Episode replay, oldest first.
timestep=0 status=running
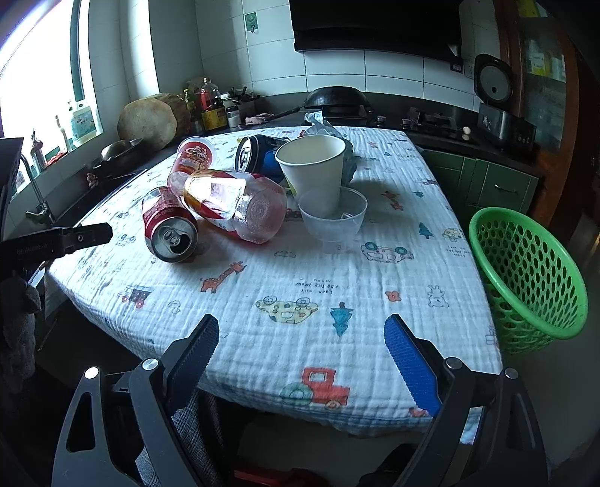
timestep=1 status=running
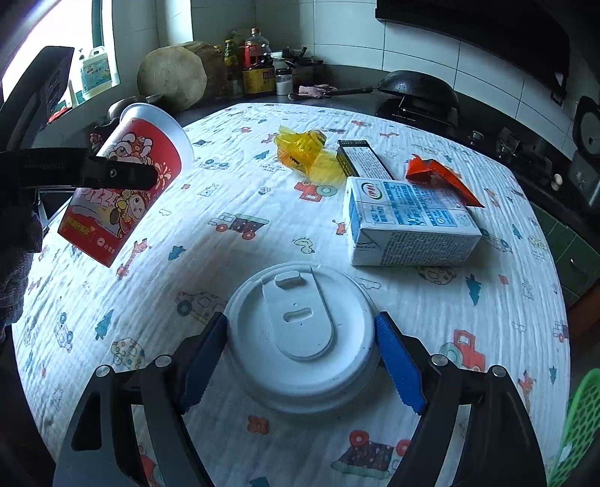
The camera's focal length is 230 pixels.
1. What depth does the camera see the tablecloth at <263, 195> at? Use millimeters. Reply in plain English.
Maybe 235 mm.
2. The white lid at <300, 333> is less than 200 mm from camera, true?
Yes
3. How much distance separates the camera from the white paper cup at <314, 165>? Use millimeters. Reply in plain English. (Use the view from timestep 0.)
Depth: 207 mm.
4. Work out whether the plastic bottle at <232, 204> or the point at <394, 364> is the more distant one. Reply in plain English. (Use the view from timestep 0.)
The farther one is the plastic bottle at <232, 204>.
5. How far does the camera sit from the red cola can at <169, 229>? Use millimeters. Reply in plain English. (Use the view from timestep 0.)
About 207 mm from the camera.
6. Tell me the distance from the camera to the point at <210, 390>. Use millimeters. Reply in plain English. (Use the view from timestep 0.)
174 mm or so.
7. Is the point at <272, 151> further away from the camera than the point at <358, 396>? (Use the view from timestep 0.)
Yes
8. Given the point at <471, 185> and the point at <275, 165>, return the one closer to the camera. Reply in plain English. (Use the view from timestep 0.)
The point at <275, 165>, I think.
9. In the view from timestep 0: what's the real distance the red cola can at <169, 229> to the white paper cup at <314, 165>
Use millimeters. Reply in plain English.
roughly 157 mm
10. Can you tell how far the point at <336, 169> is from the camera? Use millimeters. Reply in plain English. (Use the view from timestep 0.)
The depth is 222 mm.
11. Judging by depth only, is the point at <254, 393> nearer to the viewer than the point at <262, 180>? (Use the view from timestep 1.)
Yes
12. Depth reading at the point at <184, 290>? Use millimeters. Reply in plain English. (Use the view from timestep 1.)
Approximately 160 mm.
